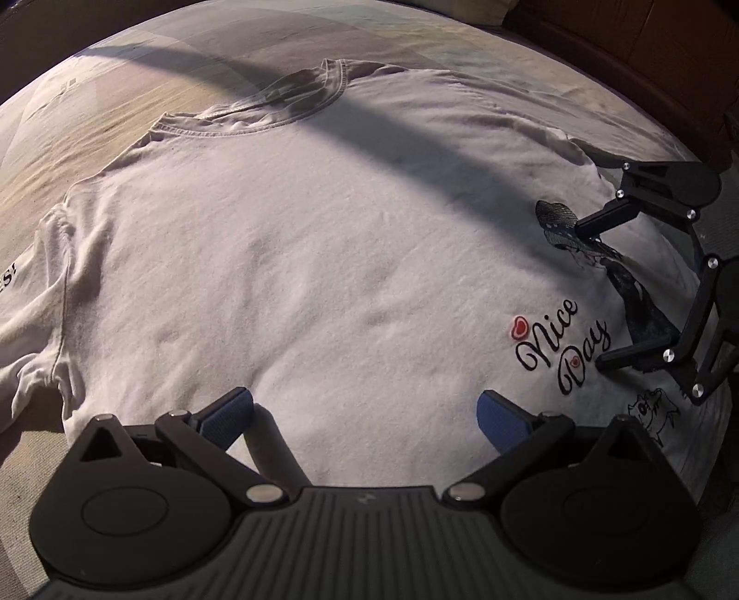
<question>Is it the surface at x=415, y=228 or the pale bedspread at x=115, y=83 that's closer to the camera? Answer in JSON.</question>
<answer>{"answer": "surface at x=415, y=228"}</answer>
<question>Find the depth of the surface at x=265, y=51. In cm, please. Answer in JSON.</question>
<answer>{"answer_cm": 34.4}</answer>
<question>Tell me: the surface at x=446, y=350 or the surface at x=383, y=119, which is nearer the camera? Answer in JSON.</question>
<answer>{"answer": "surface at x=446, y=350"}</answer>
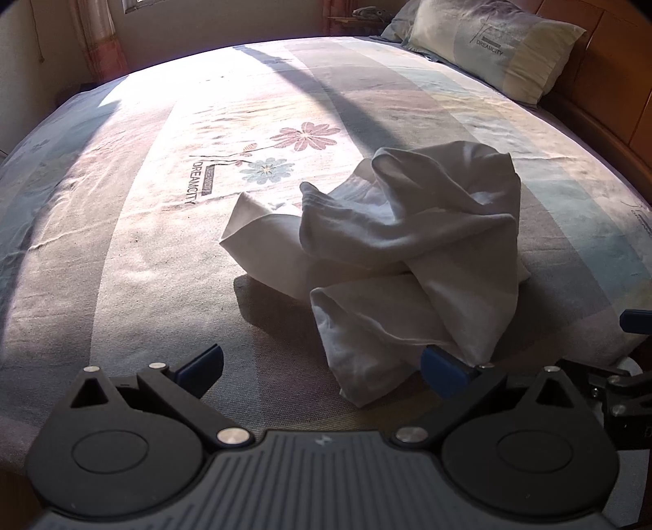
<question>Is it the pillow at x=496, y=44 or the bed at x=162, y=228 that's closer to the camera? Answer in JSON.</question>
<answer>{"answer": "bed"}</answer>
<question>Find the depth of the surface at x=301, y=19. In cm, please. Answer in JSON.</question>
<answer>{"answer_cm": 169.4}</answer>
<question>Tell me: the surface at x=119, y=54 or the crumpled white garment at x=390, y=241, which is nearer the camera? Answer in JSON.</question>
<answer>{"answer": "crumpled white garment at x=390, y=241"}</answer>
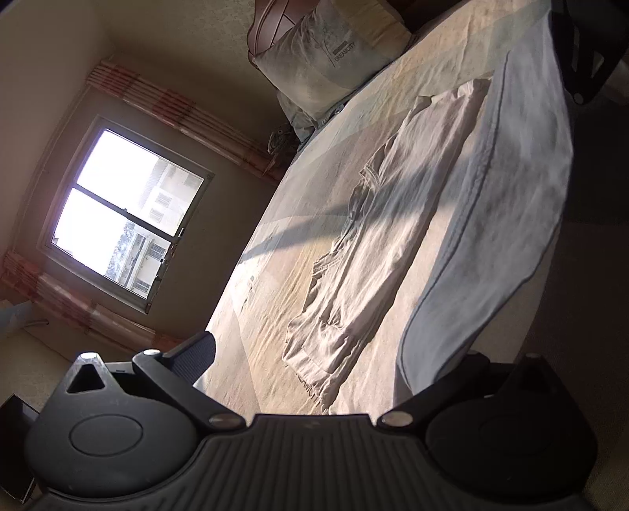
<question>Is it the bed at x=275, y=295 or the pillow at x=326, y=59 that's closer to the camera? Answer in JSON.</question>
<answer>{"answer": "bed"}</answer>
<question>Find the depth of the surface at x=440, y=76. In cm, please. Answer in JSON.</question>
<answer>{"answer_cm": 39.6}</answer>
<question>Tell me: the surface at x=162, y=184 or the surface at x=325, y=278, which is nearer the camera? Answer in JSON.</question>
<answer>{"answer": "surface at x=325, y=278"}</answer>
